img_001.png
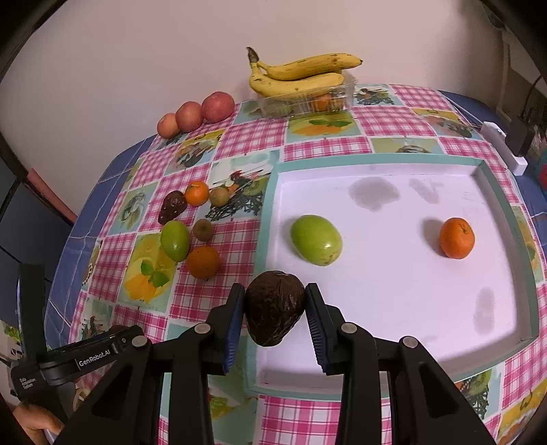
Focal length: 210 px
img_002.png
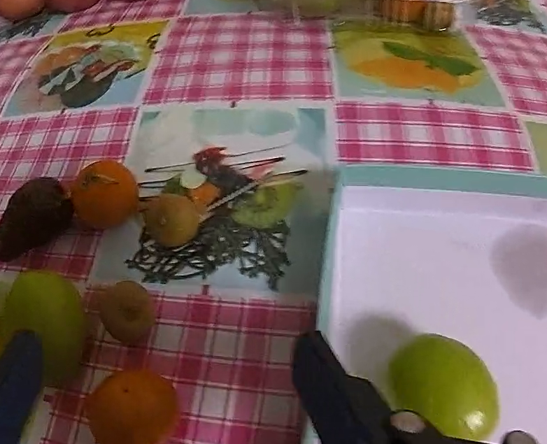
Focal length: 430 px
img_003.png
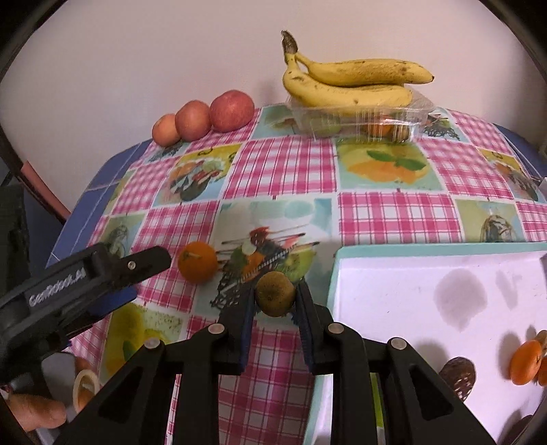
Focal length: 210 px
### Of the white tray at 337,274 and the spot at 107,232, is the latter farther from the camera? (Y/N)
Y

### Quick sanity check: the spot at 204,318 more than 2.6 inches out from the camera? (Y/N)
Y

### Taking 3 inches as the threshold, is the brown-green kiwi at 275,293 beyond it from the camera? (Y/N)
Y

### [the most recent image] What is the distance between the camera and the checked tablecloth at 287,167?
About 8.9 inches.

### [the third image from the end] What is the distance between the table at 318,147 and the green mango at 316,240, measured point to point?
Roughly 6.5 inches.

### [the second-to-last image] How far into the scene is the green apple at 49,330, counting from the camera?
Close to 6.1 inches.

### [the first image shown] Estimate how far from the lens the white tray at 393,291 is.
Looks like 6.2 inches.

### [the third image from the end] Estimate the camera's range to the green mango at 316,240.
Around 6.6 inches.

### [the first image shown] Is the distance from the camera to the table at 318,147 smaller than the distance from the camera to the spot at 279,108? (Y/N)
Y

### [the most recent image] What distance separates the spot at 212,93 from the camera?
I'd estimate 13.8 inches.

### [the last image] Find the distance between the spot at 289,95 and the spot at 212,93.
Somewhere around 8.9 inches.

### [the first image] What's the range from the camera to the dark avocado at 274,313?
Looks like 4.0 inches.

